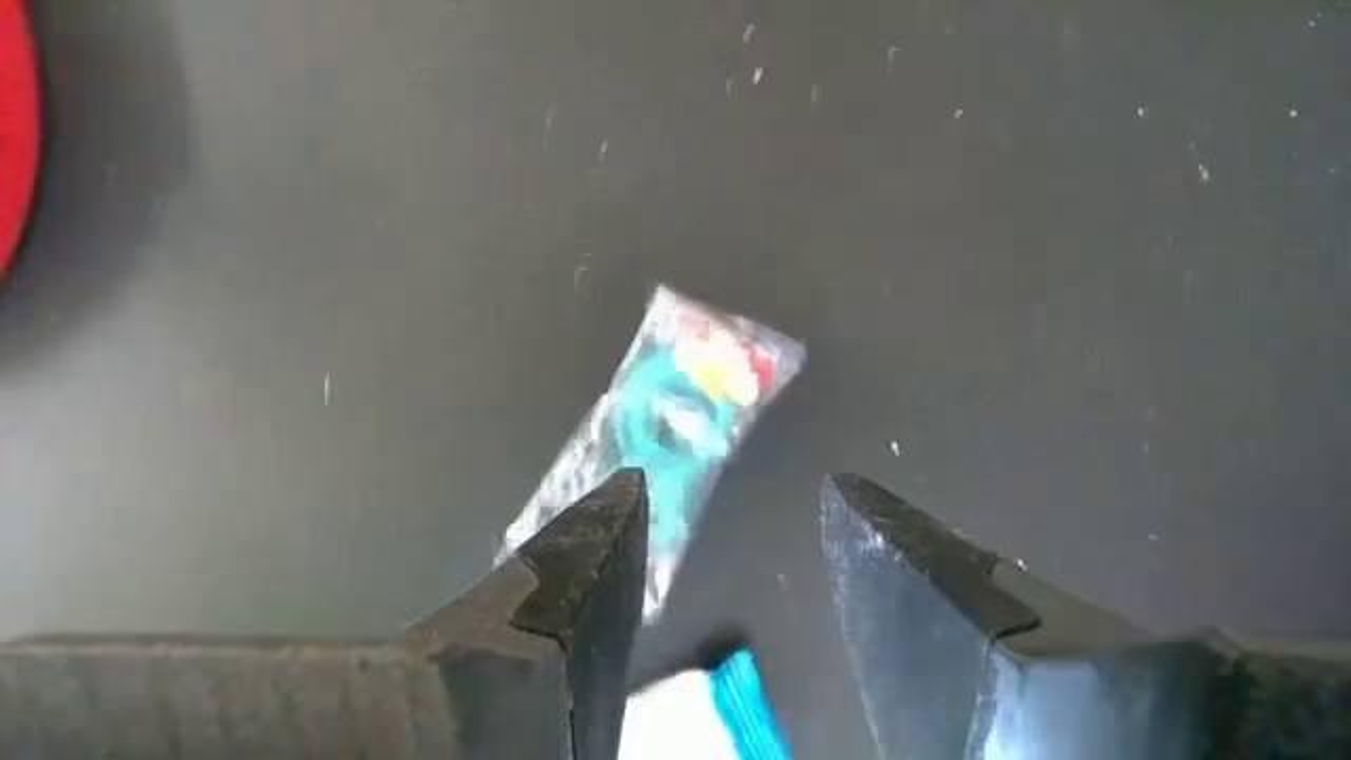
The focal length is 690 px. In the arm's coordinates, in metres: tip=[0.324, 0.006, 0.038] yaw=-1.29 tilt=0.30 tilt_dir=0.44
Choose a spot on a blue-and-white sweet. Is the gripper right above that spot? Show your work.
Blue-and-white sweet: at (708, 714)
Going straight down, the gripper lands at: (735, 458)
Error right in the image ≈ -0.006 m
Error up in the image ≈ -0.058 m
Image right, in the arm's axes = (cos(yaw), sin(yaw)) = (cos(-1.29), sin(-1.29)) = (0.277, -0.961)
Image up, in the arm's axes = (-sin(yaw), cos(yaw)) = (0.961, 0.277)
Move = error right · image right + error up · image up = -0.006 · (0.277, -0.961) + (-0.058) · (0.961, 0.277) = (-0.057, -0.010) m
New position = tip + move = (0.324, 0.006) + (-0.057, -0.010) = (0.267, -0.004) m
Distance to move = √((-0.057)² + (-0.010)²) = 0.058 m
Lined up (within 0.02 m)? 0.058 ≥ 0.02, so no
